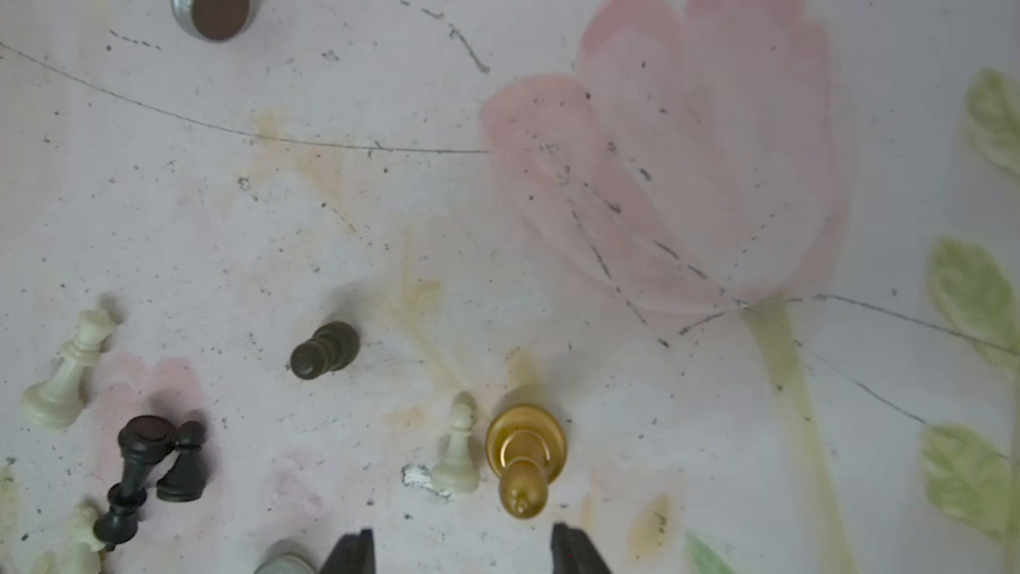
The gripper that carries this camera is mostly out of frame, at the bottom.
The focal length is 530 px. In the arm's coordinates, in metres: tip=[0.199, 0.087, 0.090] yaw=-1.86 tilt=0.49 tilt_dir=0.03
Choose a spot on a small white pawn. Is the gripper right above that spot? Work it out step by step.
Small white pawn: pixel (460, 448)
Going straight down, the gripper lands at: (493, 431)
Gap right in the image ≈ -0.011 m
Gap up in the image ≈ -0.006 m
Image right, in the arm's axes = (cos(yaw), sin(yaw)) = (cos(-1.86), sin(-1.86)) = (-0.285, -0.958)
Image up, in the arm's axes = (-sin(yaw), cos(yaw)) = (0.958, -0.285)
Move = gap right * image right + gap up * image up = -0.011 * (-0.285, -0.958) + (-0.006) * (0.958, -0.285) = (-0.003, 0.012) m
Goal = tip + move = (0.199, 0.087) + (-0.003, 0.012) = (0.196, 0.099) m
Distance to move = sqrt((-0.003)^2 + 0.012^2) = 0.012 m
Lined up (within 0.02 m)? 0.012 < 0.02, so yes
